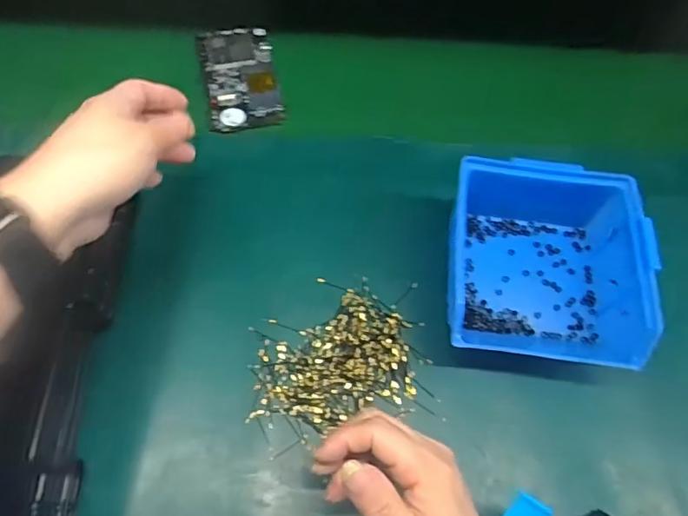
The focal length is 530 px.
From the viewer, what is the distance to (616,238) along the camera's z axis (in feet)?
1.25

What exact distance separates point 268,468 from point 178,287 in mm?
145

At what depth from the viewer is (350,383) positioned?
1.180 ft

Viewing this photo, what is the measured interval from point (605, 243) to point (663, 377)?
0.11 m

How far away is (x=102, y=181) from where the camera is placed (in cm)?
26.1

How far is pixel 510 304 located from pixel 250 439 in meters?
0.21

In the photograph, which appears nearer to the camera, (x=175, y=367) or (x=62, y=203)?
(x=62, y=203)

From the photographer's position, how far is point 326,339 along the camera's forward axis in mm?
375

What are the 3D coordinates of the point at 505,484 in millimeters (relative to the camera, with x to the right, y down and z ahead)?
(101, 142, 334)

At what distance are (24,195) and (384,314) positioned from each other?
0.24m

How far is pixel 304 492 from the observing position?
32.5 cm

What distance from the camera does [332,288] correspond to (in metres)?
0.39

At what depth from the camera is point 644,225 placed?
34.9cm

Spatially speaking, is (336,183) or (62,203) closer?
(62,203)

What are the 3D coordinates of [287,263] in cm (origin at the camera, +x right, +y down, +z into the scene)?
(-4.2, 0.4, 40.3)

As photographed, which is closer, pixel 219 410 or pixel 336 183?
pixel 219 410

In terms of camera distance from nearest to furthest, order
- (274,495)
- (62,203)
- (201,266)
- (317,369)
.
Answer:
(62,203)
(274,495)
(317,369)
(201,266)

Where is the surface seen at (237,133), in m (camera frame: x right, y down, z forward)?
(-0.093, -0.109, 0.466)

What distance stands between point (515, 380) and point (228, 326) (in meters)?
0.21

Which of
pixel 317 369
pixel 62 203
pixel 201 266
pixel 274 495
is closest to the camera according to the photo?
pixel 62 203

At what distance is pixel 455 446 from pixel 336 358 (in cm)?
9.7

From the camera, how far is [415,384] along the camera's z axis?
1.188ft

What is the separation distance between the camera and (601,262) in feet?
1.28
